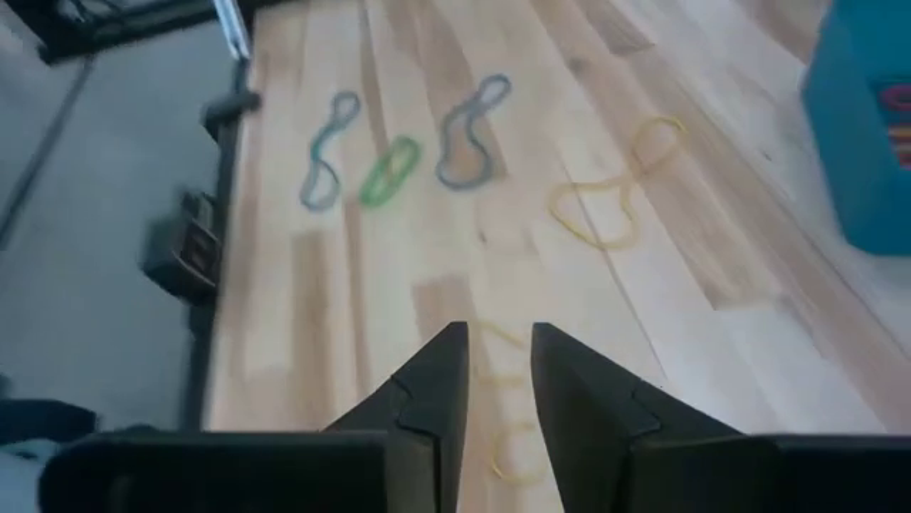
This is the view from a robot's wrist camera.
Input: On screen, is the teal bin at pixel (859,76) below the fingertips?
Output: no
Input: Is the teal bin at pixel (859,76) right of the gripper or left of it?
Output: right
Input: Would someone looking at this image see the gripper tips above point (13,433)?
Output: yes
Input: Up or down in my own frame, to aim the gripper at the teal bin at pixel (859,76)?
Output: up
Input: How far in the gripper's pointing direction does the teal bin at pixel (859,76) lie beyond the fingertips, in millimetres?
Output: 197 millimetres
